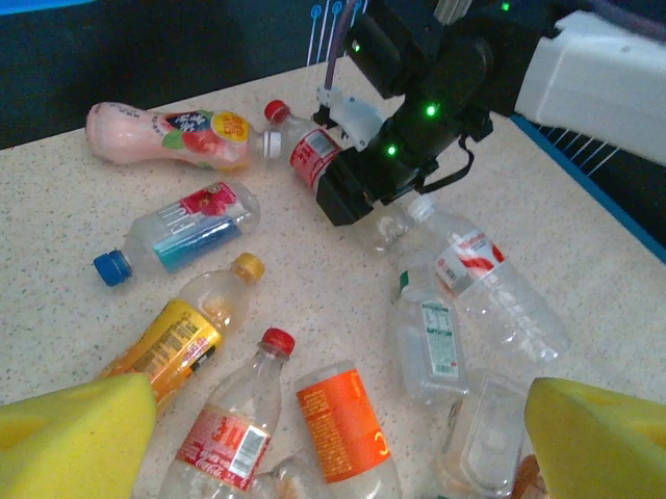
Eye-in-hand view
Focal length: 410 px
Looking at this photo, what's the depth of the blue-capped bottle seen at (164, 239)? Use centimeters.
38.0cm
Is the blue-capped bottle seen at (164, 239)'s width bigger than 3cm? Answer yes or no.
Yes
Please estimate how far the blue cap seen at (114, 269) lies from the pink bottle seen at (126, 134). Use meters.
0.155m
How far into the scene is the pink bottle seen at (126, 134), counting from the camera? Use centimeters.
43.0cm
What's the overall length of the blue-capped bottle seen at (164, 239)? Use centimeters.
16.2cm
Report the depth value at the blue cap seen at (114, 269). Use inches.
14.5in
